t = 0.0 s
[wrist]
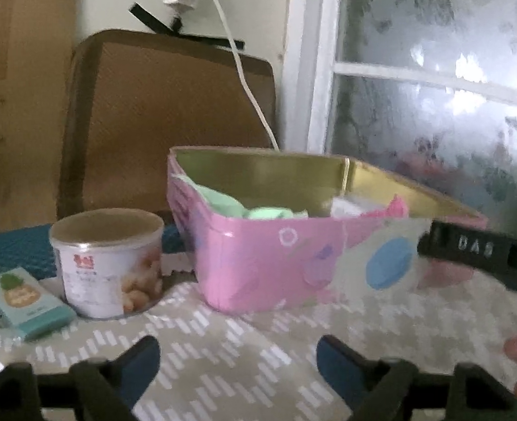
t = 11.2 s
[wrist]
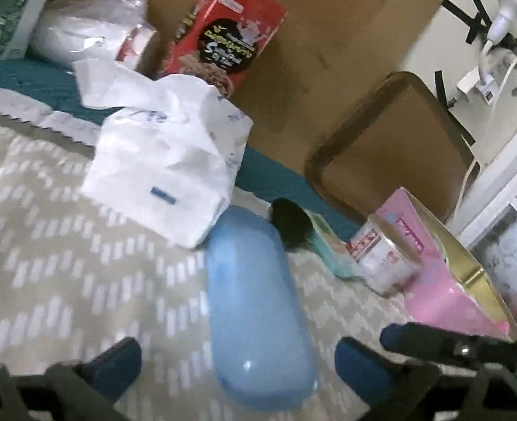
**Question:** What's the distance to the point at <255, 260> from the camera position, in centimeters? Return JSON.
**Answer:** {"result_cm": 19.9}

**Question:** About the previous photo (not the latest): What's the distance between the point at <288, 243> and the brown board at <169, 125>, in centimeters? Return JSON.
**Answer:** {"result_cm": 33.7}

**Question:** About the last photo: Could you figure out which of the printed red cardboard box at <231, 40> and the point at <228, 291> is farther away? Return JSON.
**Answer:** {"result": "printed red cardboard box at <231, 40>"}

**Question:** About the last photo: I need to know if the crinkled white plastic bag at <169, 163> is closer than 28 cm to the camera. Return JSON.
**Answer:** {"result": true}

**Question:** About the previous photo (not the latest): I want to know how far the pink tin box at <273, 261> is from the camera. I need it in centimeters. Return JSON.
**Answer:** {"result_cm": 23.0}

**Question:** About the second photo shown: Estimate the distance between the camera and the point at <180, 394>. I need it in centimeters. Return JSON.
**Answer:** {"result_cm": 13.7}

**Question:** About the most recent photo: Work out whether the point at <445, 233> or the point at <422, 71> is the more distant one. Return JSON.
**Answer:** {"result": "point at <445, 233>"}

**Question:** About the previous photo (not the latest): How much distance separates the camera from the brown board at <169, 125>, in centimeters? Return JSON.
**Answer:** {"result_cm": 49.3}

